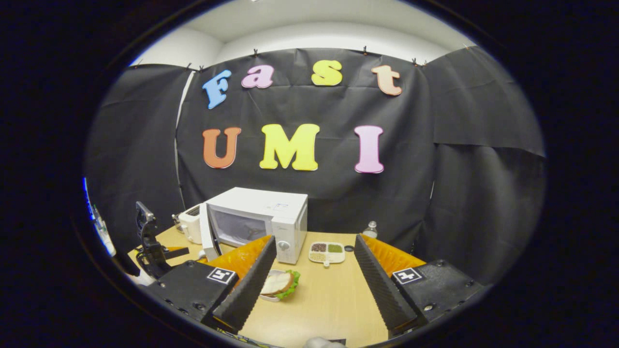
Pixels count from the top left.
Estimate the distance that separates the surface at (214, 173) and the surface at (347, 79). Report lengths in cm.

Approximately 116.9 centimetres.

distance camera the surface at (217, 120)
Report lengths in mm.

Approximately 901 millimetres.

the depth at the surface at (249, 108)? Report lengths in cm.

Approximately 86.8 centimetres.

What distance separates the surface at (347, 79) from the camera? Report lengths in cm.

Approximately 78.0 centimetres.

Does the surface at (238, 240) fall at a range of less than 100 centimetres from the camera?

Yes.

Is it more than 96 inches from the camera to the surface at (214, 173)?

No.

